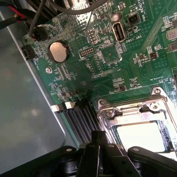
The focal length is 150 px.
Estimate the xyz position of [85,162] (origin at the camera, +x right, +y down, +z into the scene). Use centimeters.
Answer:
(-0.2, 4.3, 8.3)

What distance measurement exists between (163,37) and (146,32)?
0.013 meters

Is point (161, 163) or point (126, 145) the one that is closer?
point (161, 163)

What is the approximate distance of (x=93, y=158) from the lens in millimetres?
88

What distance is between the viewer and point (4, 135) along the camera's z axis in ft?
0.411

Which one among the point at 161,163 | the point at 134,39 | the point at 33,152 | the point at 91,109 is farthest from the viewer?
the point at 91,109

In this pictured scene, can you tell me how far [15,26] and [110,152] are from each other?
160mm

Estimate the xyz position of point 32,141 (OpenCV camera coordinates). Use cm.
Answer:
(-5.8, 5.5, 14.9)

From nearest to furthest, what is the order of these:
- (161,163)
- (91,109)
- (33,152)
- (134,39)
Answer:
1. (161,163)
2. (134,39)
3. (33,152)
4. (91,109)

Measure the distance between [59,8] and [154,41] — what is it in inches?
3.05

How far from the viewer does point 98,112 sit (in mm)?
164

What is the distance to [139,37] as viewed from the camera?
120 millimetres

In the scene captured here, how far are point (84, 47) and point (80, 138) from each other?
0.118 metres

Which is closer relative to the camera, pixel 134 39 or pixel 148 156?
pixel 148 156

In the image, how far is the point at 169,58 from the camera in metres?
0.119

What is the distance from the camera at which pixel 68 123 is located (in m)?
0.192

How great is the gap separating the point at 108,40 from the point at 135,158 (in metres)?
0.097

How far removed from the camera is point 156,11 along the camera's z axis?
109 millimetres

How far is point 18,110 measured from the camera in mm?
143

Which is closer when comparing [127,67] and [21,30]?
[127,67]

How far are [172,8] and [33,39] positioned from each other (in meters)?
0.116

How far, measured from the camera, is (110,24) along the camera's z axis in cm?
12.4

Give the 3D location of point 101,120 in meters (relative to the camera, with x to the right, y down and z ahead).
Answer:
(0.015, 0.037, 0.165)
